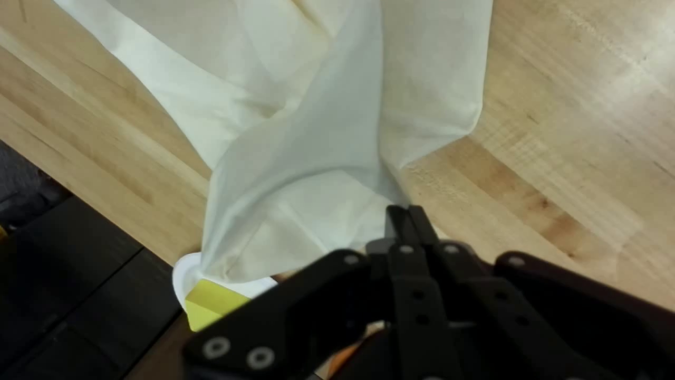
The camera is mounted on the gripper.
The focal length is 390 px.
Question: distance camera the spot at x=636, y=288
a) 103.7 cm b) 53.8 cm c) 27.9 cm d) 199.8 cm
Answer: c

Question: How much greater is the camera distance to the spot at x=206, y=171 than to the spot at x=605, y=293?
a) 8.7 cm b) 15.9 cm c) 28.9 cm
Answer: c

Question: How far off is the spot at x=35, y=331 from whoever took this picture?
a) 334.8 cm b) 177.7 cm c) 630.9 cm d) 94.3 cm
Answer: b

Question: i need the depth for the spot at x=494, y=61
a) 91.4 cm b) 23.0 cm c) 182.3 cm d) 45.8 cm
Answer: b

